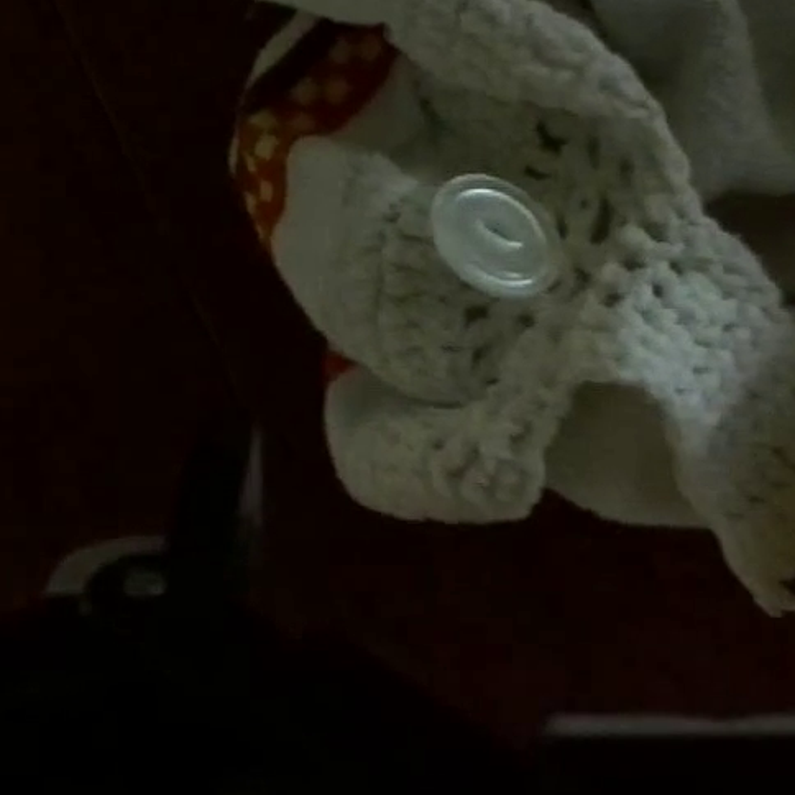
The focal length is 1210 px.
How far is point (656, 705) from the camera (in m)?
0.361
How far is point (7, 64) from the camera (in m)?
0.363
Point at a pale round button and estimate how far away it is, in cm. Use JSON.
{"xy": [496, 237], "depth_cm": 27.4}
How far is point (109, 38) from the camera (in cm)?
35.3
